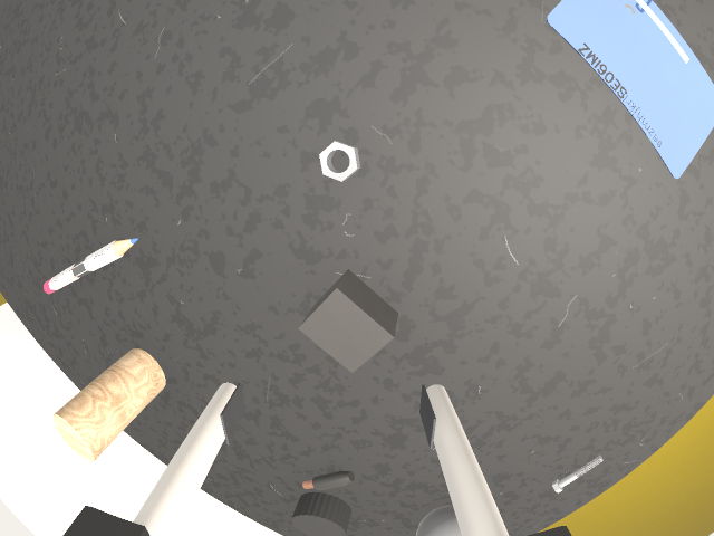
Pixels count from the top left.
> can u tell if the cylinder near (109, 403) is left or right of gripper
Easy: left.
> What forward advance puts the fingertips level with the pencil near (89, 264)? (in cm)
Something like 4.3 cm.
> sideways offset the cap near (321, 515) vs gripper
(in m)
Probably 0.012 m to the left.
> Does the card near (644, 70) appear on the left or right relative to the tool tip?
My answer: right.
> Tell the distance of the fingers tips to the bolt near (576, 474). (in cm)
I estimate 16.2 cm.
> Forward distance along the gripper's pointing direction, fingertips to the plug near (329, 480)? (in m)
Close to 0.036 m.
